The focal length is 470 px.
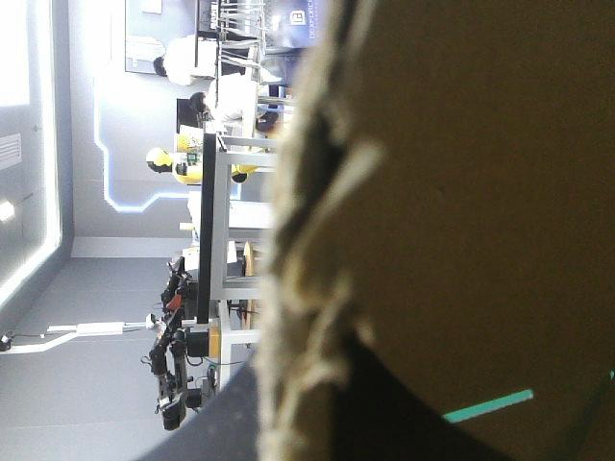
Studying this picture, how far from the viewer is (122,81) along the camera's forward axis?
483.9 centimetres

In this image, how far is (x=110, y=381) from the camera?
386.7 centimetres

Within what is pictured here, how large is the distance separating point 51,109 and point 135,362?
2.684 m

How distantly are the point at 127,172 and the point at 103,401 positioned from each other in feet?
7.763

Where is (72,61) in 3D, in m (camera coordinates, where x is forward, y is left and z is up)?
(4.769, 2.294, 1.443)

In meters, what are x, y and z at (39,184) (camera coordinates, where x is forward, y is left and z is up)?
(4.922, 2.703, 0.226)

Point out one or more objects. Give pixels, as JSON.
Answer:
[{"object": "board", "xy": [460, 192]}]

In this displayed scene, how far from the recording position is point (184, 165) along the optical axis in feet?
15.259

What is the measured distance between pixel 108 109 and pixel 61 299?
6.367 feet

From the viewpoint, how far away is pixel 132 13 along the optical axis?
15.240 feet

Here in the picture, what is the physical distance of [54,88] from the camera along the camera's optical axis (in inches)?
189.84

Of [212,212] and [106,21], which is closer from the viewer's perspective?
[212,212]

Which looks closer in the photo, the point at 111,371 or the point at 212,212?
the point at 212,212

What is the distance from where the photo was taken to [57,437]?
350.4 cm

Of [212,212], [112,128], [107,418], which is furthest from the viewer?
[112,128]

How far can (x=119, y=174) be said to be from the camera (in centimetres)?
511.4

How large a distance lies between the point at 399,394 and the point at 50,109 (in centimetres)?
548.5

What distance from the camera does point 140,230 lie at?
5336 millimetres
